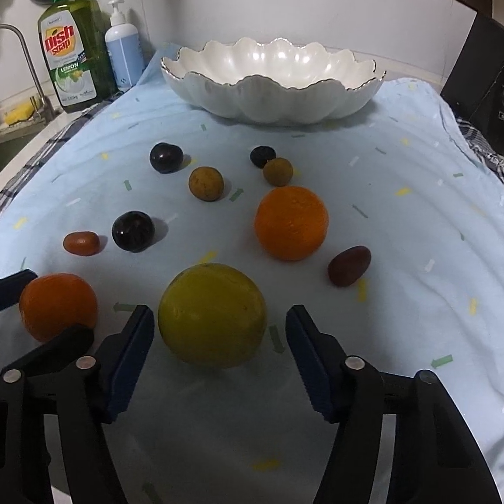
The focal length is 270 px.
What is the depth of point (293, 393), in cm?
10.9
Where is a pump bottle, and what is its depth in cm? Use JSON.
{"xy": [124, 49], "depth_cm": 35.8}
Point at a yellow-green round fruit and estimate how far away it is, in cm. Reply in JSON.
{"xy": [212, 314], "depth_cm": 9.9}
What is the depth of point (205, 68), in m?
0.362
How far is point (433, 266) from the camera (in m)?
0.142
